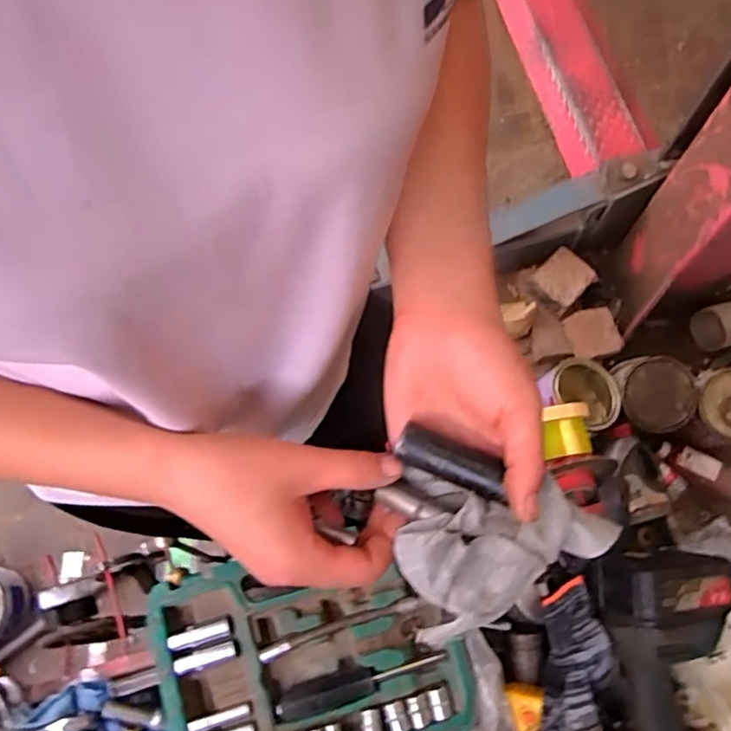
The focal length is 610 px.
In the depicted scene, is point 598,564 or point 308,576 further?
point 598,564

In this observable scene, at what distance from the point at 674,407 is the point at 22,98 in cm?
127.7

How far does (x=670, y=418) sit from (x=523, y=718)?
0.85 m

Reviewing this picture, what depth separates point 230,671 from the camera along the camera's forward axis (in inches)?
20.18

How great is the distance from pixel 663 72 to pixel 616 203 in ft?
2.26

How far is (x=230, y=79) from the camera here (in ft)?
0.64

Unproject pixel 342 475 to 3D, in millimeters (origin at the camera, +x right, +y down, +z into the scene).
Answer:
(-12, 59, 326)

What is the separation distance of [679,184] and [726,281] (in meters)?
0.24

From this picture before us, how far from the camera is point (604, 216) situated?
1.41 metres

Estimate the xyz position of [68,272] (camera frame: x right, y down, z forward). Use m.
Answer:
(-0.096, -0.030, 0.202)

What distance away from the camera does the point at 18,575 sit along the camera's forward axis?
1.23 meters

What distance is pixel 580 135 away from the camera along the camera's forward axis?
1.65m

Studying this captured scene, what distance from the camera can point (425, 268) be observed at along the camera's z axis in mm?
327

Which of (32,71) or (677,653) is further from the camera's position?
(677,653)

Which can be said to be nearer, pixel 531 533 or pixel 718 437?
pixel 531 533

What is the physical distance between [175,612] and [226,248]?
15.79 inches

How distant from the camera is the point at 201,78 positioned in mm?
189

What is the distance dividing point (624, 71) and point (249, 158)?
75.34 inches

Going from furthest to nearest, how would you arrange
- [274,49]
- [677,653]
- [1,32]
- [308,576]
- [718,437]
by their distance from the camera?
[718,437] > [677,653] > [308,576] > [274,49] > [1,32]

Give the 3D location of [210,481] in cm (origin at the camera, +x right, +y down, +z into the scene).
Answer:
(-7.8, 5.9, 31.1)

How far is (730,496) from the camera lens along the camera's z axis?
4.179ft

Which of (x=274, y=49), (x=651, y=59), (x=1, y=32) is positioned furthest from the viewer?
(x=651, y=59)

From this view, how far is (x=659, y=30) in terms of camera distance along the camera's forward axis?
6.044 feet
